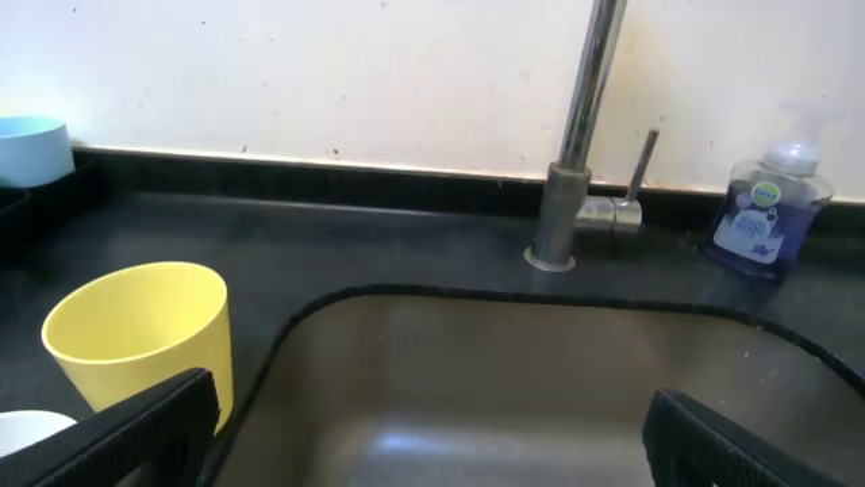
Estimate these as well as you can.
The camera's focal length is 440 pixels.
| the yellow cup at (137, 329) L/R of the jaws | Left |
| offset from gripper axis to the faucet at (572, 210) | Right 12cm, down 8cm |
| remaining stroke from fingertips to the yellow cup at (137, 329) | 12cm |
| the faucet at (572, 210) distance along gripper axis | 29cm |
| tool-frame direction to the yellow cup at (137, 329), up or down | Down |
